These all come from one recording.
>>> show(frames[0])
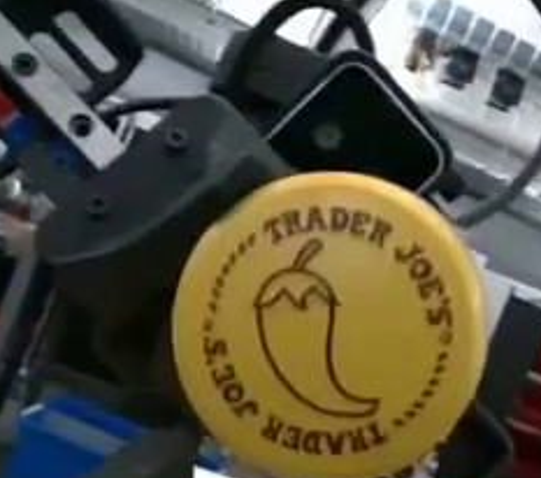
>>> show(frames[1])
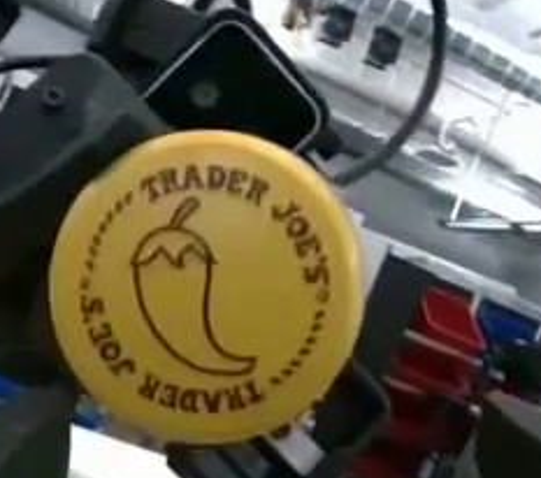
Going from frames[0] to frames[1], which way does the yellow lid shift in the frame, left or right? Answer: Left
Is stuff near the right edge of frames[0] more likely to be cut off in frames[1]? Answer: No
